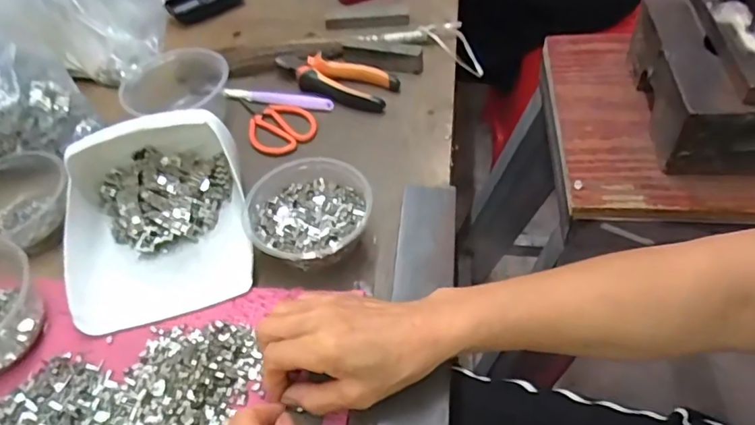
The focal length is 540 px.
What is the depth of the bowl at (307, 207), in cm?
47.0
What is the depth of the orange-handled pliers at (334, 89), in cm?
62.6
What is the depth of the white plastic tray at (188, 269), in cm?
46.8
